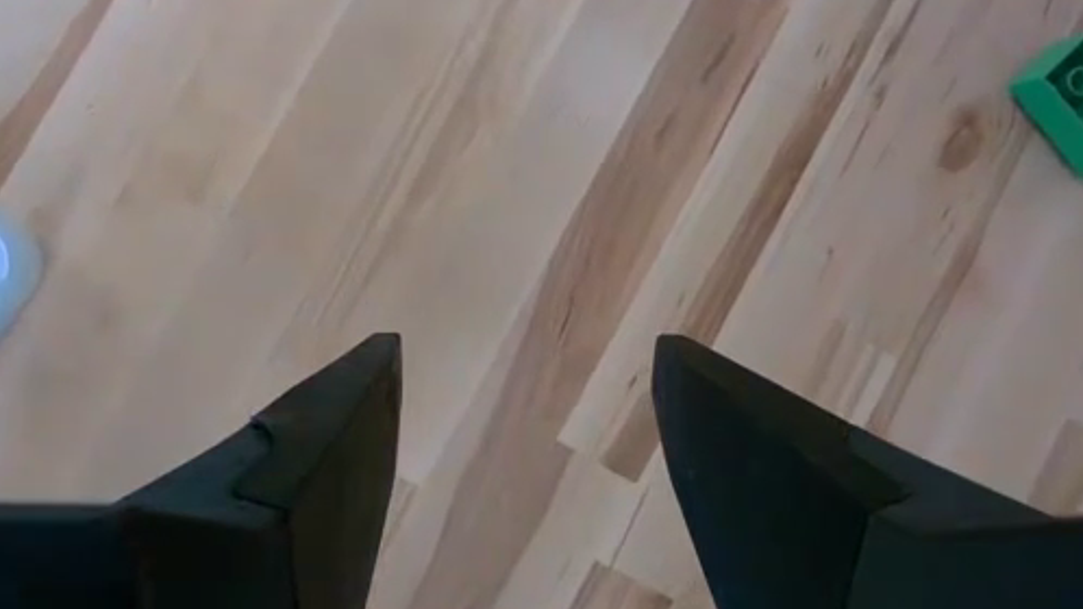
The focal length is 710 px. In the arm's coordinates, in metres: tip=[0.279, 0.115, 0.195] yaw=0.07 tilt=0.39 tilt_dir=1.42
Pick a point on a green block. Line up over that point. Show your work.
Green block: at (1075, 96)
Where the gripper would land: (457, 303)
Error right in the image ≈ 0.293 m
Error up in the image ≈ 0.097 m
Image right, in the arm's axes = (cos(yaw), sin(yaw)) = (cos(0.07), sin(0.07)) = (0.998, 0.070)
Image up, in the arm's axes = (-sin(yaw), cos(yaw)) = (-0.070, 0.998)
Move = error right × image right + error up × image up = 0.293 × (0.998, 0.070) + 0.097 × (-0.070, 0.998) = (0.286, 0.117) m
New position = tip + move = (0.279, 0.115) + (0.286, 0.117) = (0.565, 0.232) m
Distance to move = √(0.286² + 0.117²) = 0.309 m
Lined up already (within 0.02 m)? 0.309 ≥ 0.02, so no
